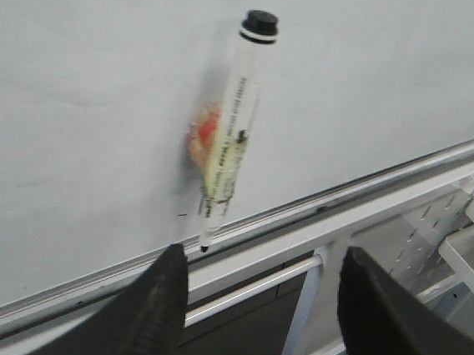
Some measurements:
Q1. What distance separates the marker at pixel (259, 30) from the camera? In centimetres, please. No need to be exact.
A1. The marker at pixel (259, 30) sits about 16 centimetres away.

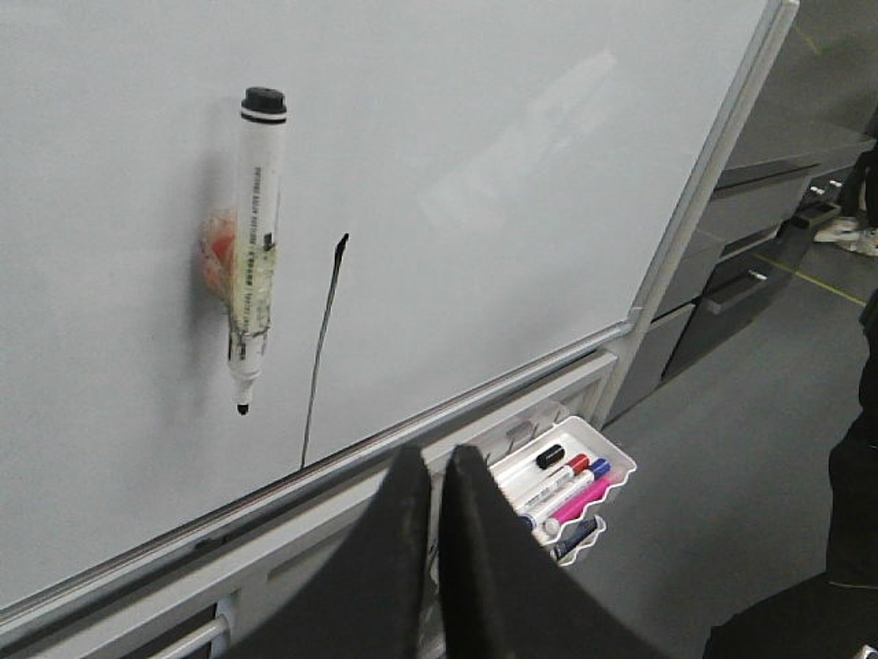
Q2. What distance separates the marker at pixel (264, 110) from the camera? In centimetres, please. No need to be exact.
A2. The marker at pixel (264, 110) sits about 23 centimetres away.

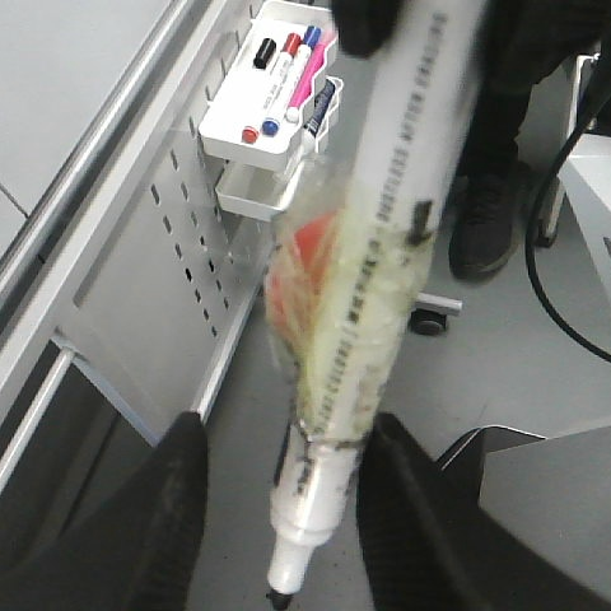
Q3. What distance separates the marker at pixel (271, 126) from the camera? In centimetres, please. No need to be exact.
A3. The marker at pixel (271, 126) sits about 59 centimetres away.

